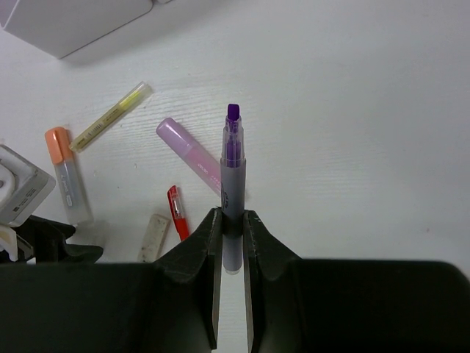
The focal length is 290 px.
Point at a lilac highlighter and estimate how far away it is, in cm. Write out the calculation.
Pixel: (172, 132)
Edge pixels: (186, 163), (203, 147)
Span in pixels = sqrt((203 - 186)^2 + (163 - 147)^2) = 23 px
Real span ≈ 2.5 cm
Depth = focal length * real span / span in pixels = 290 * 2.5 / 23 = 31.5 cm
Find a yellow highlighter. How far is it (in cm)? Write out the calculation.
Pixel: (142, 90)
Edge pixels: (72, 150), (148, 86)
Span in pixels = sqrt((148 - 72)^2 + (150 - 86)^2) = 99 px
Real span ≈ 11.9 cm
Depth = focal length * real span / span in pixels = 290 * 11.9 / 99 = 34.9 cm
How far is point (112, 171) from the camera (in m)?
0.334
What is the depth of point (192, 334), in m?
0.063
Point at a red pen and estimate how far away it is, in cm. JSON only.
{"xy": [173, 196], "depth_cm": 31.1}
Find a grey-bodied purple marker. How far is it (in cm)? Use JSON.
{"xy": [232, 161], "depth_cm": 11.7}
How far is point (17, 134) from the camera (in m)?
0.363
